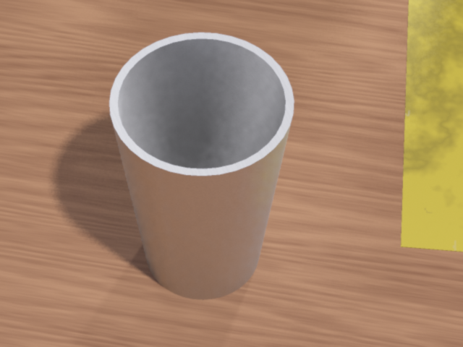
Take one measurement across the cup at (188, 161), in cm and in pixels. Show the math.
Actual size ≈ 6.2 cm
Edges: (118, 145), (276, 183)
Size in the image = √((276 - 118)² + (183 - 145)²) = 163 px
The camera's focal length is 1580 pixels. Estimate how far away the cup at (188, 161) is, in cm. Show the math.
Depth = focal length · actual size / size in the image = 1580 · 6.2 / 163 = 60.1 cm
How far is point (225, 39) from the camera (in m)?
0.59
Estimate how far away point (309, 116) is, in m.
0.70
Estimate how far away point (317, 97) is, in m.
0.70
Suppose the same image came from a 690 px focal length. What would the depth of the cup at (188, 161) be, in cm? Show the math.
Depth = focal length · actual size / size in the image = 690 · 6.2 / 163 = 26.2 cm
